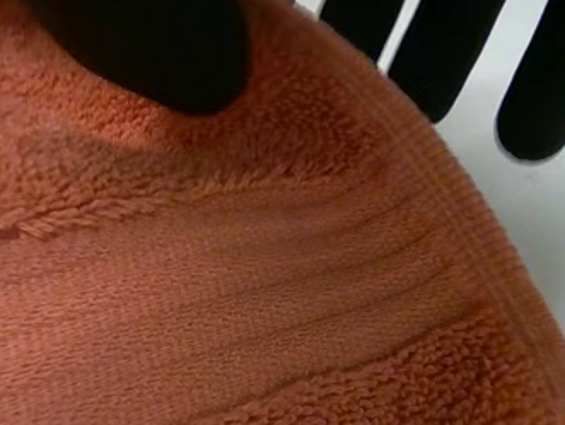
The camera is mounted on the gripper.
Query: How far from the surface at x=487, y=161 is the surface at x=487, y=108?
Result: Around 3.0 centimeters, point to point.
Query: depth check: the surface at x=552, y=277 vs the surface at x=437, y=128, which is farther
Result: the surface at x=437, y=128
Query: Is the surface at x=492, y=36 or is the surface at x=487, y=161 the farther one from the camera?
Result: The surface at x=492, y=36 is further.
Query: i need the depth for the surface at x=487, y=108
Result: Around 21.9 centimeters.
